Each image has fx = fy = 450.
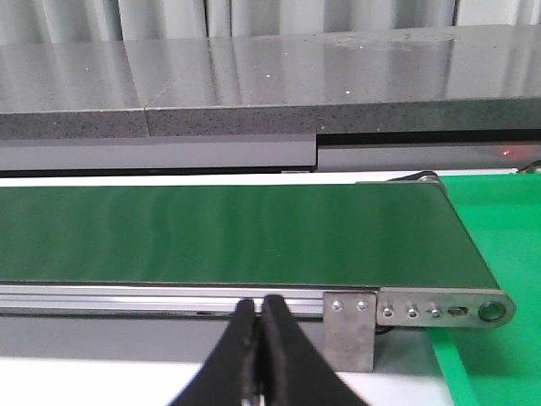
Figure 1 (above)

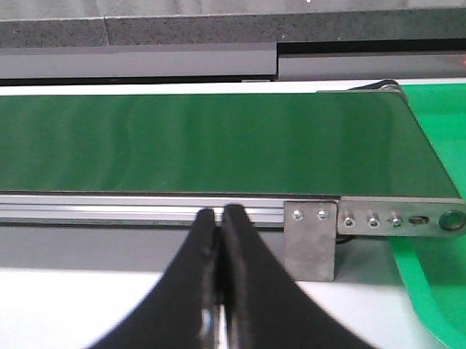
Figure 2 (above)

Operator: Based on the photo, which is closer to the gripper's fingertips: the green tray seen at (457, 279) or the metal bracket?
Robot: metal bracket
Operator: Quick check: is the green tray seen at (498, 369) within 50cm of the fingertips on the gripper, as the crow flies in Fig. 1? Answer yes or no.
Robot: yes
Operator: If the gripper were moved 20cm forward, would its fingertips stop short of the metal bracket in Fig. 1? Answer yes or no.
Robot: no
